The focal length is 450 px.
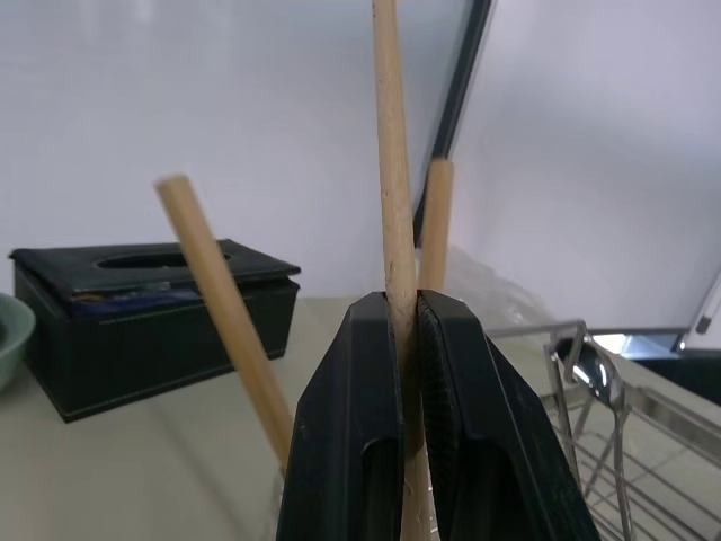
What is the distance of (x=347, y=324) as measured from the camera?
0.248ft

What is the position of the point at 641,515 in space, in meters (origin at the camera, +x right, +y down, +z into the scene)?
(0.216, 0.188, 0.339)

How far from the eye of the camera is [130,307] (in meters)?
0.308

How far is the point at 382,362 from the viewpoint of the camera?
0.067 metres

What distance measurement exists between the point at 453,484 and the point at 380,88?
0.085 m

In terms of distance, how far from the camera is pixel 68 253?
356mm

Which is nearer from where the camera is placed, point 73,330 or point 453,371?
point 453,371

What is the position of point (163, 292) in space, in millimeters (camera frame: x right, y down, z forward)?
(-146, 16, 331)

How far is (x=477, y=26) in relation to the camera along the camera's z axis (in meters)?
0.700

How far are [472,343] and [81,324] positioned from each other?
0.291 m

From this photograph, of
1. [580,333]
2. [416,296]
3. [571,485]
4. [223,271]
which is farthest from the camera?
[580,333]

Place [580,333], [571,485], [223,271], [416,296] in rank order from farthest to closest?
1. [580,333]
2. [223,271]
3. [416,296]
4. [571,485]

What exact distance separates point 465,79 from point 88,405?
68.7 cm

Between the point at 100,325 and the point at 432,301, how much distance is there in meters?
0.279

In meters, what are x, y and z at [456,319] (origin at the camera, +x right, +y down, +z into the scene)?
(0.016, 0.008, 0.077)

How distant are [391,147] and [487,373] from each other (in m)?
0.056

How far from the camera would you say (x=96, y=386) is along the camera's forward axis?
1.019 feet

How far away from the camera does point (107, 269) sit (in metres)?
0.337

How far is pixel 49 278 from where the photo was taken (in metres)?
0.308

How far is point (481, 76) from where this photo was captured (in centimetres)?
73.3

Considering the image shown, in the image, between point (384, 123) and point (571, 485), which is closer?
point (571, 485)

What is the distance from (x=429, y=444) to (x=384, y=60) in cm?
8.5
